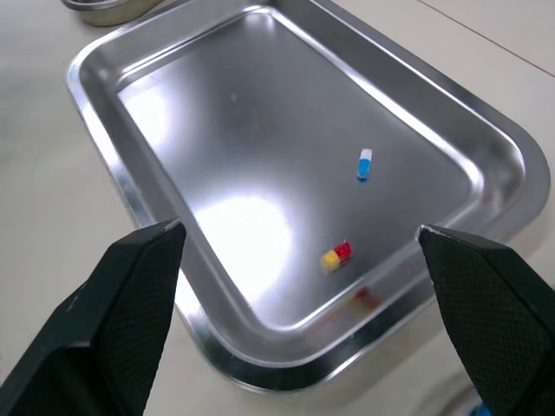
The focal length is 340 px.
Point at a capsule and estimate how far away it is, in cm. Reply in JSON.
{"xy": [340, 255], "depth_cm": 18.3}
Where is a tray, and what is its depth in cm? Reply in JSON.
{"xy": [231, 112], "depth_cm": 25.7}
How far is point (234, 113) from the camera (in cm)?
25.6
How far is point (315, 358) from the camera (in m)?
0.143
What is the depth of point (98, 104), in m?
0.253
